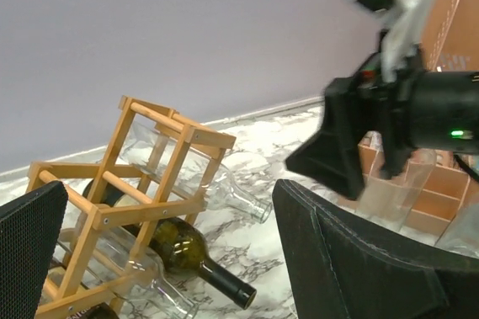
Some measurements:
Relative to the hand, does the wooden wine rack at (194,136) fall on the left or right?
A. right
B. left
A

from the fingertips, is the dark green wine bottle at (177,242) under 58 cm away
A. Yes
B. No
A

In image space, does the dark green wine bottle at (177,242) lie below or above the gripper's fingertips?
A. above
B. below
B

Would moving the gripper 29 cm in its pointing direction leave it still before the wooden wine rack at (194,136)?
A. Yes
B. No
B

